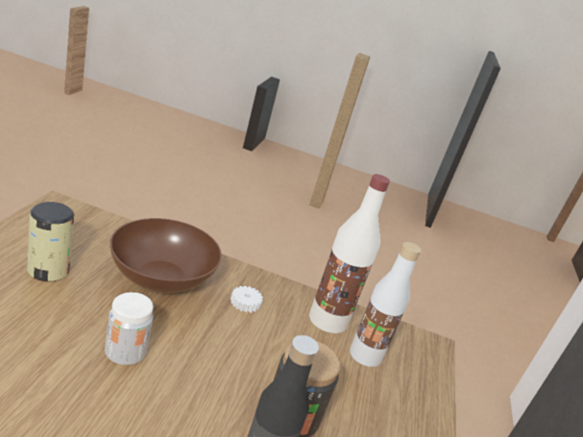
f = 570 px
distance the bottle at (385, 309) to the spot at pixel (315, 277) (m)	1.81
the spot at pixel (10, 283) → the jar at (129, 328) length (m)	0.27
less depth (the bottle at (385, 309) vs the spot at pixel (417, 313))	bottle at (385, 309)
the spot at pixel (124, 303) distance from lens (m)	0.82
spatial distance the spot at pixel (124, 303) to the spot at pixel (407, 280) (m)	0.44
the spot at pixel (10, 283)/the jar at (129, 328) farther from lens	spot at pixel (10, 283)
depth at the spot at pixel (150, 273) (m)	1.04
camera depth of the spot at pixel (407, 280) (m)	0.92
